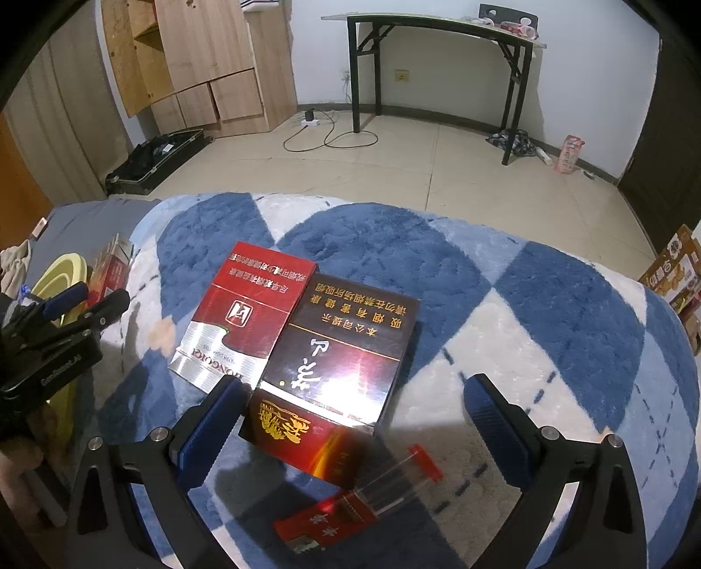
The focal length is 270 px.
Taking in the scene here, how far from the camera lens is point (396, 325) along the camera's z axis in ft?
0.408

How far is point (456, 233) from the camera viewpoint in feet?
0.597

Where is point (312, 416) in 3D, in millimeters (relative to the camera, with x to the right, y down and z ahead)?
(-17, 51, 109)

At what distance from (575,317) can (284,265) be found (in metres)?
0.193

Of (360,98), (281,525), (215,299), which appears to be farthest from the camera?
(360,98)

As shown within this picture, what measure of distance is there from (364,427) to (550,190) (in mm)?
1509

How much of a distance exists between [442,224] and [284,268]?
120 mm

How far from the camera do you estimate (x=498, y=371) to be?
132 millimetres

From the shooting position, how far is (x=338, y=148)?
47.33 inches

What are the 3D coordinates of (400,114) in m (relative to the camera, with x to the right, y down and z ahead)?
(0.313, -1.213, 1.442)

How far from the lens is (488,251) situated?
171 mm

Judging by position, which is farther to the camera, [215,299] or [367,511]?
[215,299]

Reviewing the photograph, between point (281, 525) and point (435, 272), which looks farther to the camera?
point (435, 272)

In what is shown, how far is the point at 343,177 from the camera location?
1038 mm

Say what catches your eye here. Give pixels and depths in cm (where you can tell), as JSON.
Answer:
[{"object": "dark maroon carton", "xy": [342, 355], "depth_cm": 12.0}, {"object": "red-capped clear tube", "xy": [394, 477]}, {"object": "small dark red box", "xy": [307, 438], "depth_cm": 10.6}]

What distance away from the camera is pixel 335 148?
3.948 ft

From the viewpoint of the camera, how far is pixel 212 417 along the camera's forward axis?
7.9 cm

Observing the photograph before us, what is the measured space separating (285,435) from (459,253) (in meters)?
0.150
